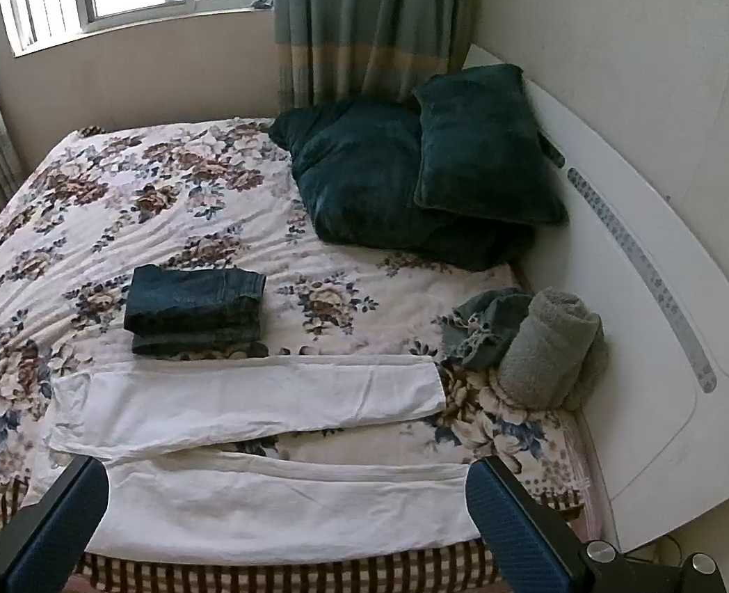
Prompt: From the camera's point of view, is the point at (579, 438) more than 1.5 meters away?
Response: no

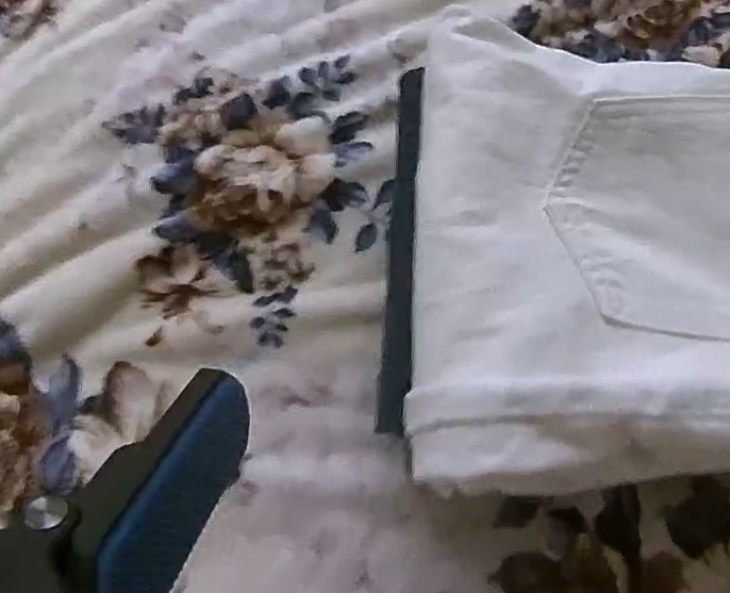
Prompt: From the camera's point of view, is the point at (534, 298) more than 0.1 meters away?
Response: yes

